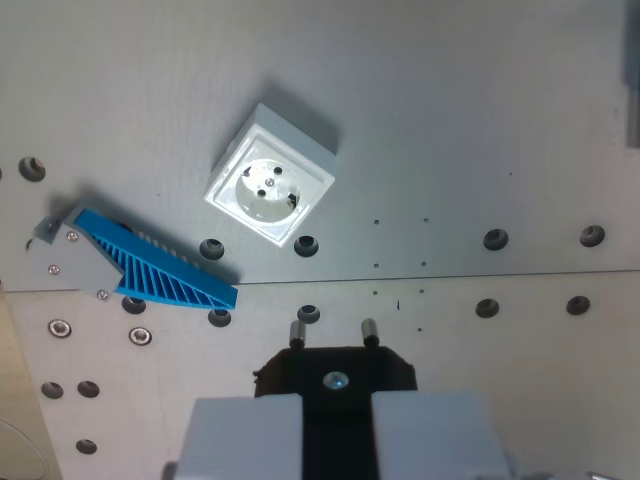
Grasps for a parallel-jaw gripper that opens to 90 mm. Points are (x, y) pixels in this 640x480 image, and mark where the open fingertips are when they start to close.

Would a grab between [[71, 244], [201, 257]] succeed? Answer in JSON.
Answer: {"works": false, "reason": "finger_hits_object"}

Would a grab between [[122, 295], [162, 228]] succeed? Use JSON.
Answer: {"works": true}

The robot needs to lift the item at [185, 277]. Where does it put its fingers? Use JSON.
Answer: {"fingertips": [[119, 193], [153, 303]]}

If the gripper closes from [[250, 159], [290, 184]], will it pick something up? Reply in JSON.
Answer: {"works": false, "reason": "too_narrow"}

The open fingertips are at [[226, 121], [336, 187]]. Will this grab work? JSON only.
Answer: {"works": true}

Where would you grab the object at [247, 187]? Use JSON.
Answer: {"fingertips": [[215, 136], [321, 206]]}

